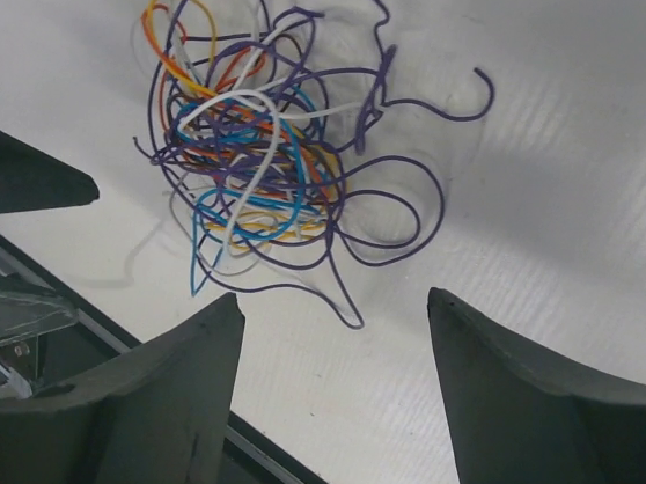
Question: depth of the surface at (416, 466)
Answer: Measured from the camera, the surface at (416, 466) is 24.2 centimetres away.

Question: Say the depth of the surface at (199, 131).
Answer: The estimated depth of the surface at (199, 131) from the camera is 23.9 centimetres.

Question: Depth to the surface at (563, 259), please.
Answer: Measured from the camera, the surface at (563, 259) is 18.1 centimetres away.

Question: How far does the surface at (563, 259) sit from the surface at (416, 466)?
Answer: The straight-line distance between the surface at (416, 466) and the surface at (563, 259) is 13.9 centimetres.

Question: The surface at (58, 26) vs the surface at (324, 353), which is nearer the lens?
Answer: Depth-wise, of the surface at (58, 26) and the surface at (324, 353), the nearer is the surface at (324, 353).

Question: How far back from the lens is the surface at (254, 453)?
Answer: The distance from the camera to the surface at (254, 453) is 31.0 centimetres.

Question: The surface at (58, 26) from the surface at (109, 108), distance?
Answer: The straight-line distance between the surface at (58, 26) and the surface at (109, 108) is 6.7 centimetres.

